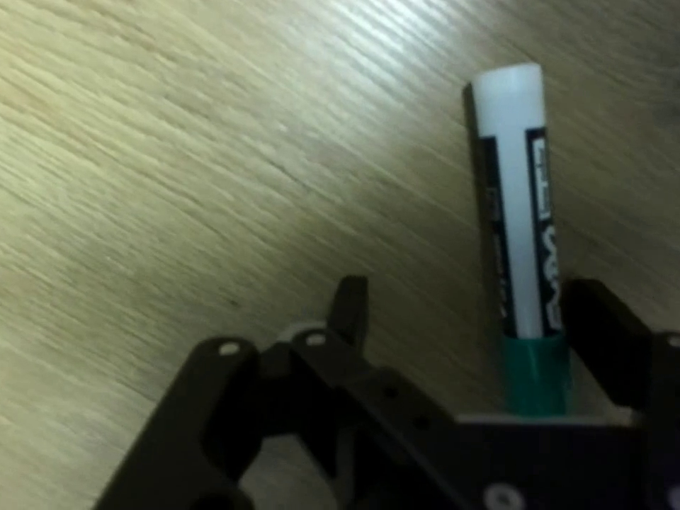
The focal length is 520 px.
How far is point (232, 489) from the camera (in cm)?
8.0
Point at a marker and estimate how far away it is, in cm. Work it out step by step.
Position in the image: (507, 89)
Edge pixels: (493, 243), (555, 237)
Size in pixels = sqrt((555 - 493)^2 + (243 - 237)^2) = 62 px
Physical size ≈ 1.7 cm
Distance from the camera = focal length * physical size / size in pixels = 520 * 1.7 / 62 = 14.3 cm
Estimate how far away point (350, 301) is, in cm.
14.4
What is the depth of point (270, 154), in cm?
16.1
